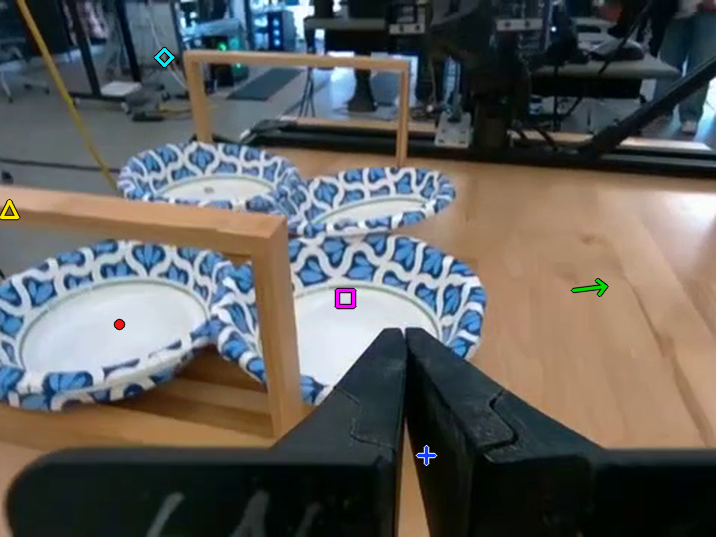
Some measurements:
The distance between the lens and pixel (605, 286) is forty-four centimetres.
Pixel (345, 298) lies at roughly thirty-nine centimetres from the camera.
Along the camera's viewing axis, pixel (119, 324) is thirty-seven centimetres out.
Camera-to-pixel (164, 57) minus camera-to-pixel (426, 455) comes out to four hundred twelve centimetres.
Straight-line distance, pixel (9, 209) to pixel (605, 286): forty-four centimetres.
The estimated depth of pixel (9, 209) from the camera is twenty centimetres.
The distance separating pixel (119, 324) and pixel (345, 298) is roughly seventeen centimetres.
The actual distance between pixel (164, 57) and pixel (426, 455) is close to four hundred eighty-three centimetres.
